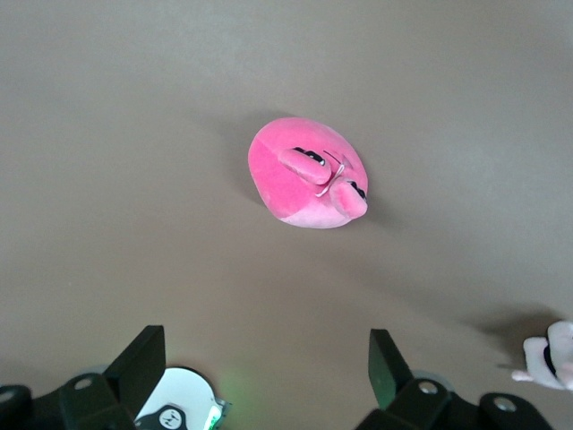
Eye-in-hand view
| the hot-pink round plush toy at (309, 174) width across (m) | 0.147 |
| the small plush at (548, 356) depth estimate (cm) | 60.6 |
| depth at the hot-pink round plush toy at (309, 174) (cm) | 39.3 |
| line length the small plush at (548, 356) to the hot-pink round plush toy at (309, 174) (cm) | 56.4 |
